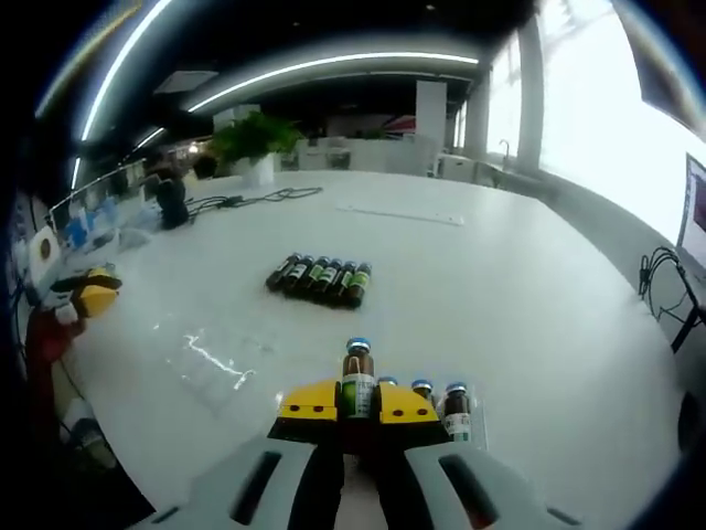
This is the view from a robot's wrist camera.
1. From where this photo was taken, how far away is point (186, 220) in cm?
The depth is 51.3 cm.
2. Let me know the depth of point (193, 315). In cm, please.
About 21.9 cm from the camera.
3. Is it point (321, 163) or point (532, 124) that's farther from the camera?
Point (321, 163) is further away.
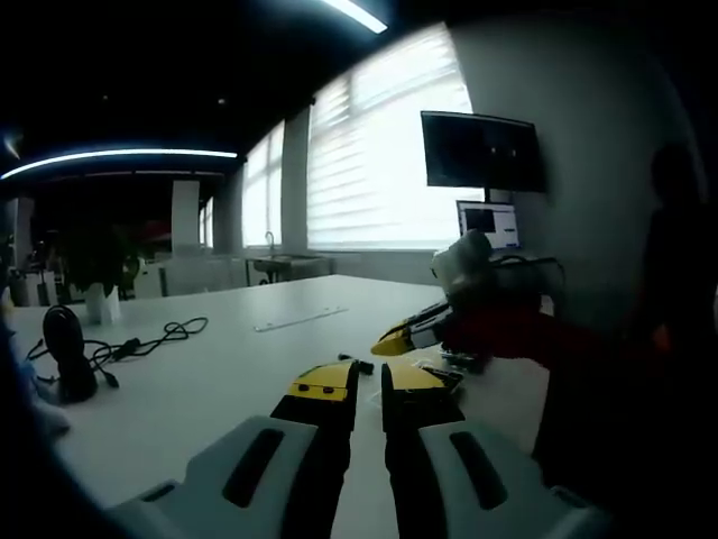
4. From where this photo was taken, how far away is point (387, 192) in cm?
The depth is 187.6 cm.
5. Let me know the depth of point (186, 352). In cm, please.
About 44.3 cm from the camera.
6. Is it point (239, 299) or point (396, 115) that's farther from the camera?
Point (396, 115) is further away.
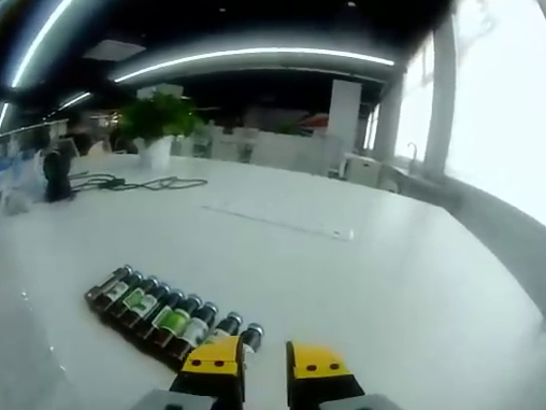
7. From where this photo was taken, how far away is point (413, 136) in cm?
The depth is 271.6 cm.
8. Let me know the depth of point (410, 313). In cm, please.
About 20.6 cm from the camera.
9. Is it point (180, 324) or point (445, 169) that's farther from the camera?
Point (445, 169) is further away.
